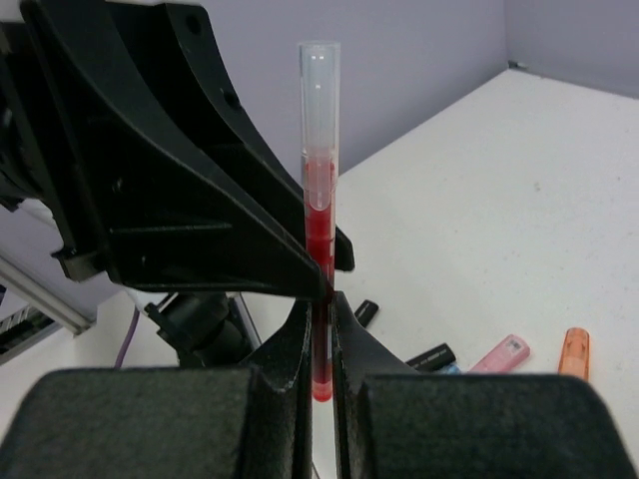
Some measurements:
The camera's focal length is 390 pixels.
Question: From where this photo was taken, how far away is pixel (513, 69) (cm)? Roughly is fine. Leave out the unit.
Answer: 86

Question: Are the camera and pixel (297, 376) separated by more than 20 cm? Answer yes or no.
Answer: no

Question: Would you say pixel (350, 298) lies more than 40 cm from where the camera is? Answer yes or no.
Answer: yes

